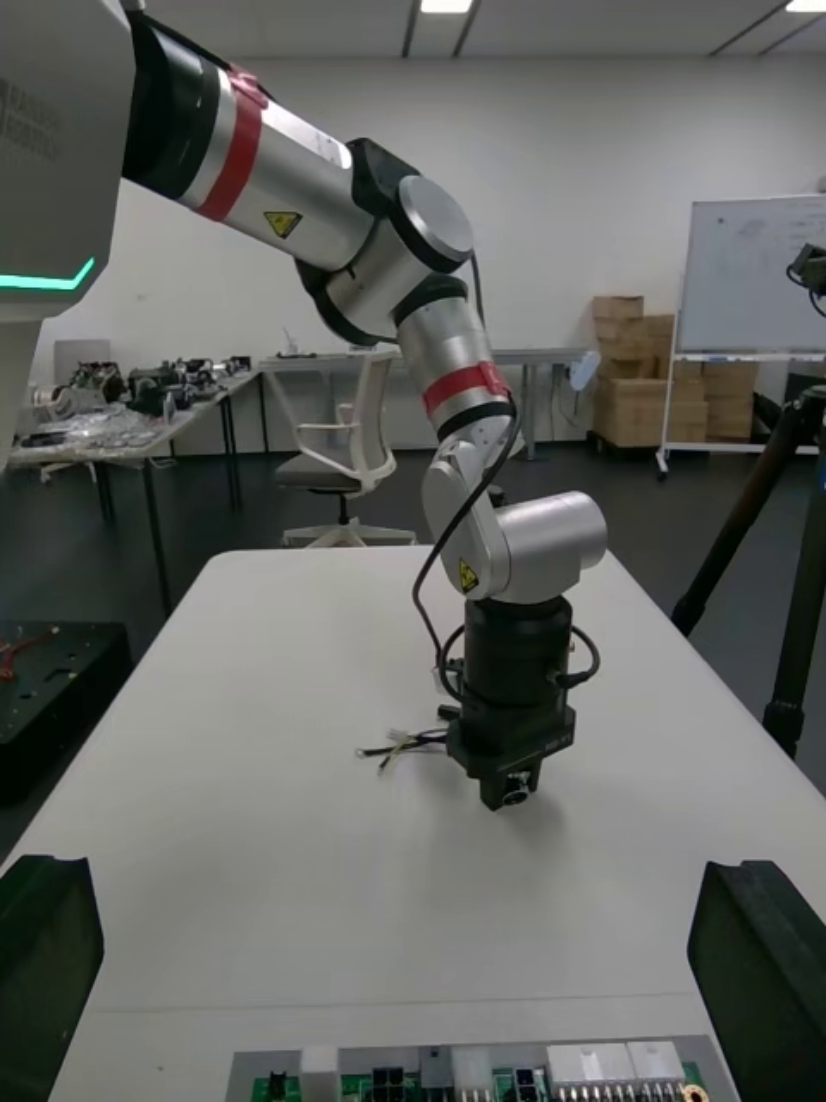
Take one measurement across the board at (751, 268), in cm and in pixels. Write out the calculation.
Actual size ≈ 84.8 cm
Edges: (751, 200), (751, 352)
Apparent size = 352 − 200 = 152 px
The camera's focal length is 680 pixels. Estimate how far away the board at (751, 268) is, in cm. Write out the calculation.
Depth = focal length × actual size ÷ apparent size = 680 × 84.8 ÷ 152 = 379.4 cm
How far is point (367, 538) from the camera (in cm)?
332.7
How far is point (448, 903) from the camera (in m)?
0.523
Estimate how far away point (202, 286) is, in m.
4.773
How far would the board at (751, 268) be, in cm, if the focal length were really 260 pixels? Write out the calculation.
Depth = focal length × actual size ÷ apparent size = 260 × 84.8 ÷ 152 = 145.1 cm
